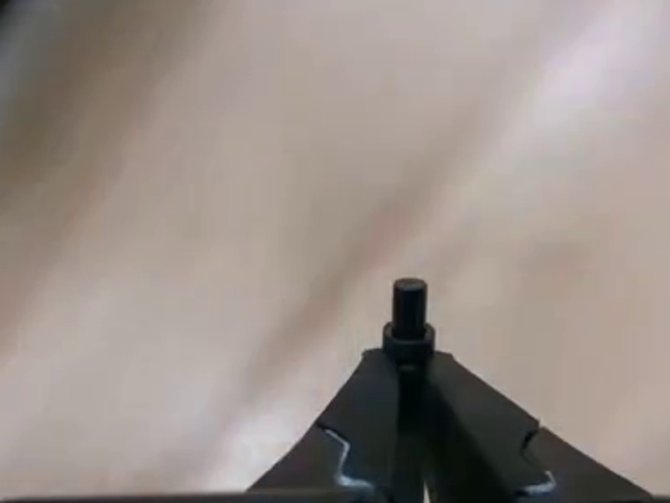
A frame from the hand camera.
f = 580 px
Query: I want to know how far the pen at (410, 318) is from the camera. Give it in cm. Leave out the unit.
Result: 9.7
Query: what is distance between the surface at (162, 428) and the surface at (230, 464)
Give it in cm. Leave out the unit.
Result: 2.0
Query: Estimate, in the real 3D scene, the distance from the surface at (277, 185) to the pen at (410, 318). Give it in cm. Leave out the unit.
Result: 5.4
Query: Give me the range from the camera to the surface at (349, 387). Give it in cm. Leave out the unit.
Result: 8.8
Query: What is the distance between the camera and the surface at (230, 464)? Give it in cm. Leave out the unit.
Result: 15.0
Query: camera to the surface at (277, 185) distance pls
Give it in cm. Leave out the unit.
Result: 13.6
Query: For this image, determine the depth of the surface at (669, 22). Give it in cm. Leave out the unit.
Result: 12.9
